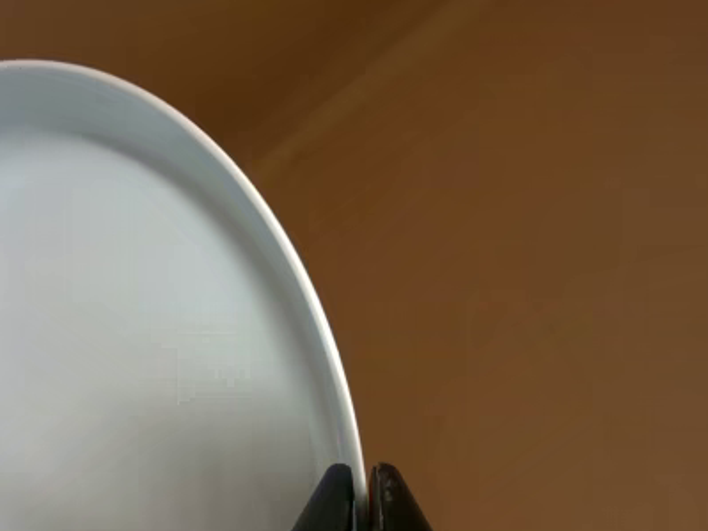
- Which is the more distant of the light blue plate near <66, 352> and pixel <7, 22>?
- Pixel <7, 22>
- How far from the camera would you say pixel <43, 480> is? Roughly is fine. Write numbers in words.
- One hundred forty millimetres
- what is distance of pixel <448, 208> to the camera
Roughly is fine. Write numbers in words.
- Four hundred sixty-three millimetres
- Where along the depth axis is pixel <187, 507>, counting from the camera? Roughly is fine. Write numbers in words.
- One hundred twenty-seven millimetres
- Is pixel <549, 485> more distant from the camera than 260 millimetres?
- Yes
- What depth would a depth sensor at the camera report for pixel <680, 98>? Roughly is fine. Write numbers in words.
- Four hundred fifteen millimetres
